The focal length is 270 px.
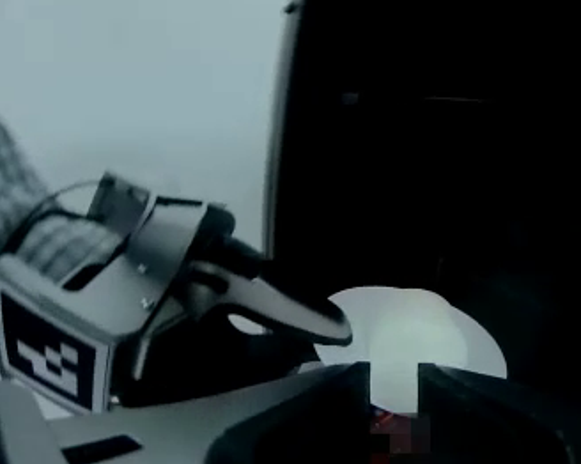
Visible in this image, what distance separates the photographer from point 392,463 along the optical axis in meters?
0.374

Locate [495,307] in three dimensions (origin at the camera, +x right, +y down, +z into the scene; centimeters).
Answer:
(29.0, 11.5, 30.4)

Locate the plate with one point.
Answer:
(410, 323)

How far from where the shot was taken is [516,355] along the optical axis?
274 millimetres

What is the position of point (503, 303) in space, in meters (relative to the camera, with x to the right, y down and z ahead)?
(0.297, 0.107, 0.292)

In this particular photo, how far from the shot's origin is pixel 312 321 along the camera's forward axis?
14.2 cm

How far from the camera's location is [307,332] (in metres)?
0.140

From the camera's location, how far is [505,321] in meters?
0.289

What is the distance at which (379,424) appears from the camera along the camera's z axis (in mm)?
441

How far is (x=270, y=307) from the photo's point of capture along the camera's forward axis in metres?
0.142

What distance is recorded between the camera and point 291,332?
14.2 centimetres
